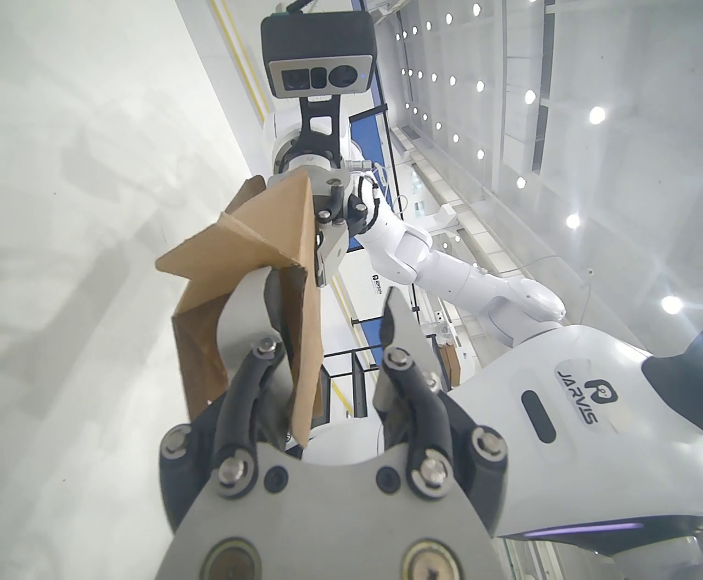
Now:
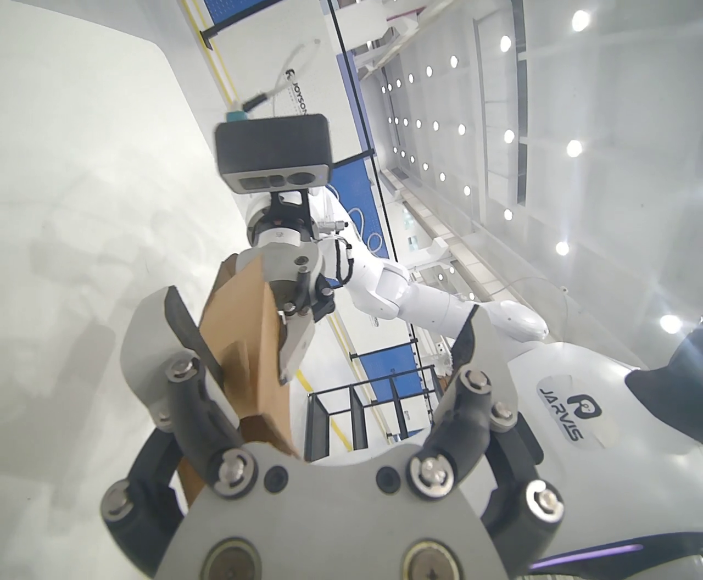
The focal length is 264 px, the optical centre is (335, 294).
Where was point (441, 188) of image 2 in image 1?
[454, 150]
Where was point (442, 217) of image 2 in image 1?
[452, 182]
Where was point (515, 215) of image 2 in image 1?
[529, 184]
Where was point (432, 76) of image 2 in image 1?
[452, 24]
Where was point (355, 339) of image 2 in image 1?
[357, 305]
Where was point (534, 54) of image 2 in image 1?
[563, 8]
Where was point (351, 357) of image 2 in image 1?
[353, 322]
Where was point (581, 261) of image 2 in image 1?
[590, 236]
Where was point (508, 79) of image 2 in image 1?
[534, 33]
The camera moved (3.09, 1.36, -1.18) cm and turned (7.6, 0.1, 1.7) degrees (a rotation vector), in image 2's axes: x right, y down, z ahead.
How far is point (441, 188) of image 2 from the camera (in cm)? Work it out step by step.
In image 1: (454, 150)
Lens distortion: small
With the camera's turn undone = (454, 150) rotated by (-7.6, -0.1, -1.7) degrees = (443, 190)
Shift in x = 443 - 441 = 2 px, too small to triangulate
Estimated depth ≈ 586.5 cm
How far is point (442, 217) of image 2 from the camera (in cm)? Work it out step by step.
In image 1: (452, 182)
Lens distortion: small
With the camera's turn undone = (452, 182) rotated by (-7.6, -0.1, -1.7) degrees = (443, 218)
Shift in x = 443 - 442 = 1 px, too small to triangulate
Estimated depth ≈ 607.8 cm
